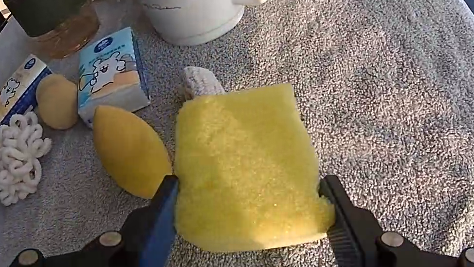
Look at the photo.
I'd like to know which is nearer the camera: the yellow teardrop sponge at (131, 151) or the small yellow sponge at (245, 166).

The small yellow sponge.

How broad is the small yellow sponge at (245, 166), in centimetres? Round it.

Approximately 5 cm.

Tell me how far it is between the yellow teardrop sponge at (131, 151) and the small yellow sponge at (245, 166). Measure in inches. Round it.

Approximately 3 in.

